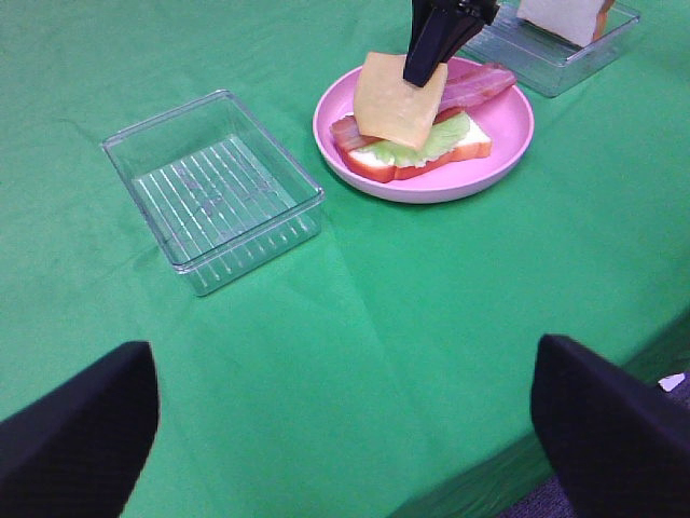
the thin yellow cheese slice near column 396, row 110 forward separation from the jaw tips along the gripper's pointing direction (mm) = 388
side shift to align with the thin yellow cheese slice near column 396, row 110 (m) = right by 0.05
